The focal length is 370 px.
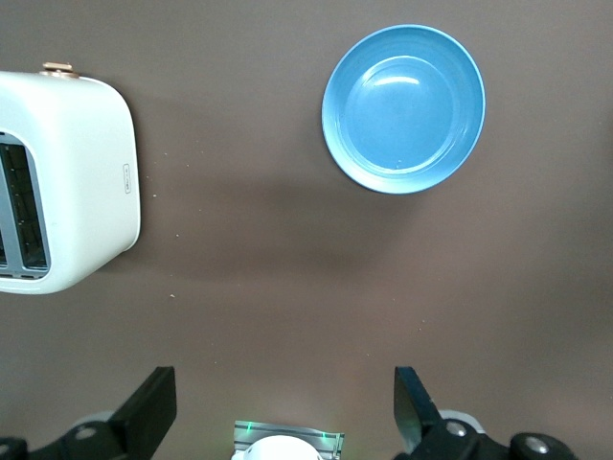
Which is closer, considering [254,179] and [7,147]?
[7,147]

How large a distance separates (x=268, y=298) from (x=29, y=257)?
305 mm

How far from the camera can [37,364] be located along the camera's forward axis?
2.051ft

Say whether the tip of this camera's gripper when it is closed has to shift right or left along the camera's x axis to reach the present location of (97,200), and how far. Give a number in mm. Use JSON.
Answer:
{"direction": "left", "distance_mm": 226}

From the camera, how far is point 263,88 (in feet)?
1.55

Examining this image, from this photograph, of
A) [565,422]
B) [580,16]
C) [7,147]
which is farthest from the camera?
[565,422]

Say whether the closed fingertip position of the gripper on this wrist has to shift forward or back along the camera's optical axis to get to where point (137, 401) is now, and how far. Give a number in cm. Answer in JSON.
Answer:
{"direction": "back", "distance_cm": 4.3}

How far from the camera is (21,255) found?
38.3 centimetres

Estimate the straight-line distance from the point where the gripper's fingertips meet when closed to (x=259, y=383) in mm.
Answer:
506

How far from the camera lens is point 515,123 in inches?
18.76

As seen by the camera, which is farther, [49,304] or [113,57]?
[49,304]

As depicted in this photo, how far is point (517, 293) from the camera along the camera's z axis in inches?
21.93

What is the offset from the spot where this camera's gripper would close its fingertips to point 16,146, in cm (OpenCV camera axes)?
(-27.0, -14.6, 18.8)

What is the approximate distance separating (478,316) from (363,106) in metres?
0.36

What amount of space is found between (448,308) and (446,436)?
50.3 centimetres

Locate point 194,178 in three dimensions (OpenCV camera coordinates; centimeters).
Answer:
(-15.9, -7.6, 51.2)

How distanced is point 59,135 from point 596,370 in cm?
80.9

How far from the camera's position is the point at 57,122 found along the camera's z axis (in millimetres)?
348

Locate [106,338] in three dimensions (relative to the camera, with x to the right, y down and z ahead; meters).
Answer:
(-0.333, 0.172, 0.604)

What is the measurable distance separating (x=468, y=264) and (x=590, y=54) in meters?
0.30

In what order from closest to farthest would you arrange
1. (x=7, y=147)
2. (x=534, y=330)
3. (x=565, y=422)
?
(x=7, y=147) < (x=534, y=330) < (x=565, y=422)

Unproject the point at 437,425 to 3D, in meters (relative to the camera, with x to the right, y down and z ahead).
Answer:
(0.039, 0.058, 0.112)

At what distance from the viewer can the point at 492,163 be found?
494 mm

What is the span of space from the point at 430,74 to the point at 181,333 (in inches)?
20.60

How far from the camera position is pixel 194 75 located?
1.536 ft

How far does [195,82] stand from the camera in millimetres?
471

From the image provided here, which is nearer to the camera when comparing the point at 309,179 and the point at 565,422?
the point at 309,179
